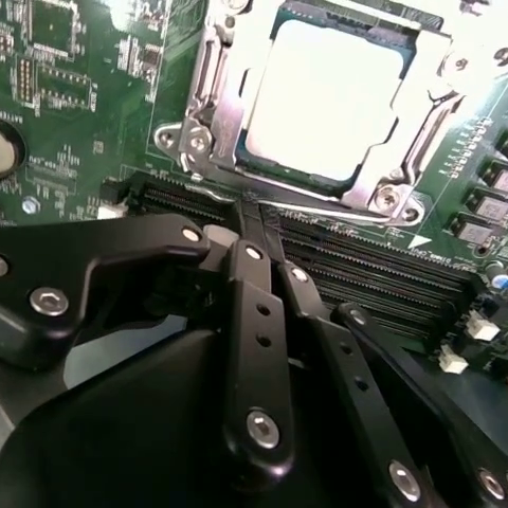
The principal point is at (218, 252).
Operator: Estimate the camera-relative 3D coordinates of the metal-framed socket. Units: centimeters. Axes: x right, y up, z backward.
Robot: [-0.6, 3.9, -14.7]
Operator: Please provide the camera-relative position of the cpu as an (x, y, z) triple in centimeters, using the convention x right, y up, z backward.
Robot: [3.3, 5.0, -13.0]
